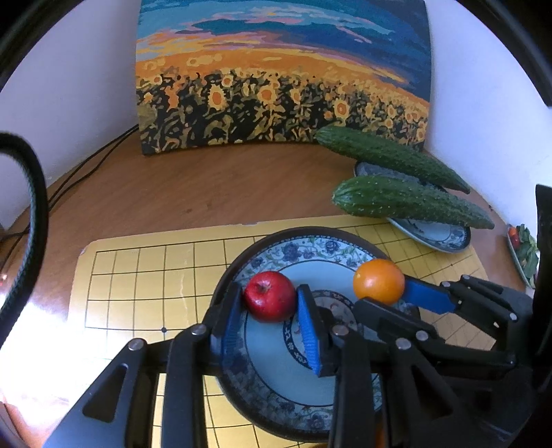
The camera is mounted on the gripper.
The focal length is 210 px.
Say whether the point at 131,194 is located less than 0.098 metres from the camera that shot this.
No
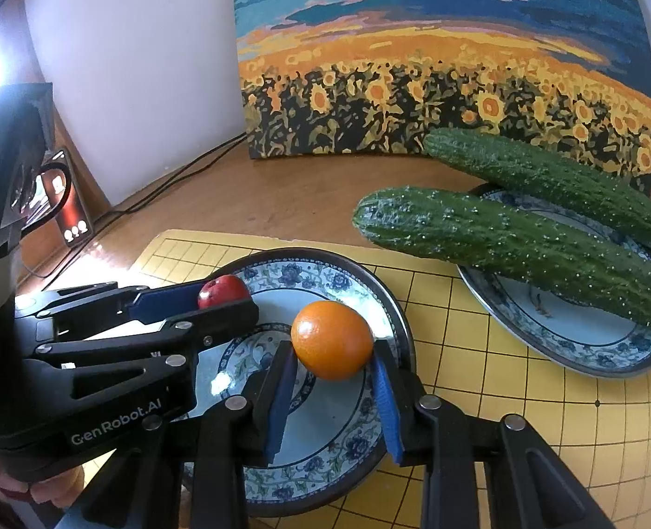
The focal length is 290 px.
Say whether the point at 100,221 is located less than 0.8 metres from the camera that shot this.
Yes
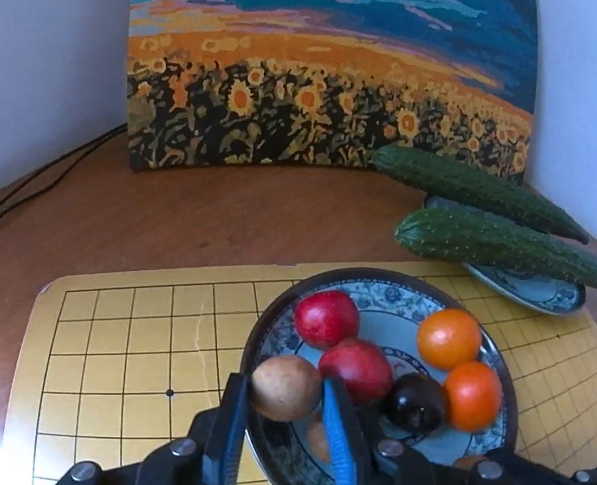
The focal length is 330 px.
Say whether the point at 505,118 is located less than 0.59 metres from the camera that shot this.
Yes
